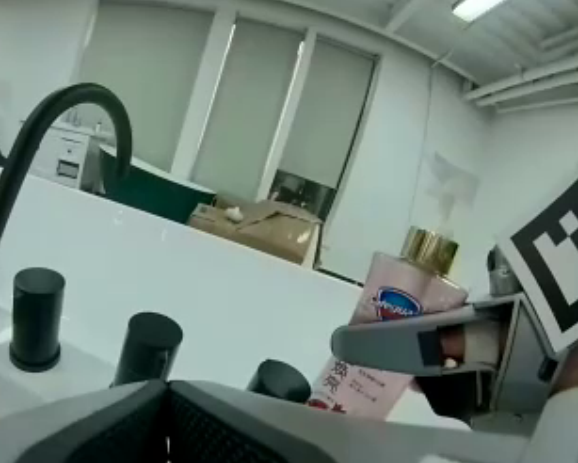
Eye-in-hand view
### If I drew a straight line from the spot at pixel (379, 96) to the bottle at (388, 283), how long would it be? I need it in m.
3.50

### I want the one farther from the camera, the spot at pixel (262, 149) or the bottle at (388, 283).
spot at pixel (262, 149)

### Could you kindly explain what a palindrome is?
A palindrome is a word or phrase that reads the same forwards and backwards.

### How far away from the viewer does the spot at pixel (236, 4) sit? I need it in m.
2.78

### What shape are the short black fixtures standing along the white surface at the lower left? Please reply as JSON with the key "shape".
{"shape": "cylinder"}

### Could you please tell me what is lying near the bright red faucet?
The faucet is actually black.

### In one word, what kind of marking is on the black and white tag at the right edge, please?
Checkered

